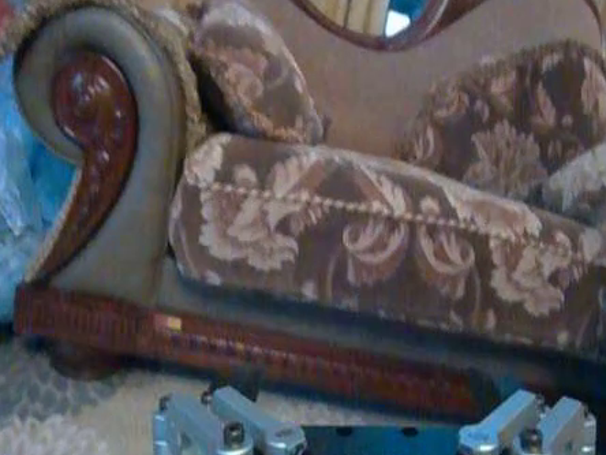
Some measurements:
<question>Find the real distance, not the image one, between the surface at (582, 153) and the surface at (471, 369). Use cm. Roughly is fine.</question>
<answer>roughly 91 cm</answer>
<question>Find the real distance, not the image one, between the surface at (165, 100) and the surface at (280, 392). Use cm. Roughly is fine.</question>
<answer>roughly 57 cm</answer>
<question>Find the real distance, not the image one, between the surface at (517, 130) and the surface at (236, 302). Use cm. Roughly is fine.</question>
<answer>roughly 110 cm</answer>
